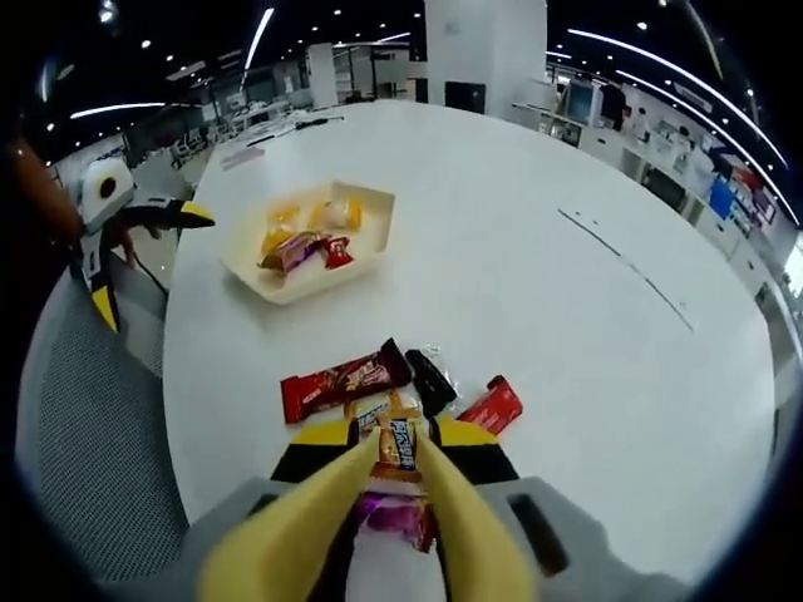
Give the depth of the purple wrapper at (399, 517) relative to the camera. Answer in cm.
11.6 cm

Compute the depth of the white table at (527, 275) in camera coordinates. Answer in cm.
25.8 cm

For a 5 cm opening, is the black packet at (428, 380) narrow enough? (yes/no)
Yes

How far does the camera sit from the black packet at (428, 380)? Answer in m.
0.180 m

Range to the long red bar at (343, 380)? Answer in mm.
180 mm

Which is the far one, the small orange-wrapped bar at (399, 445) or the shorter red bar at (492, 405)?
The shorter red bar

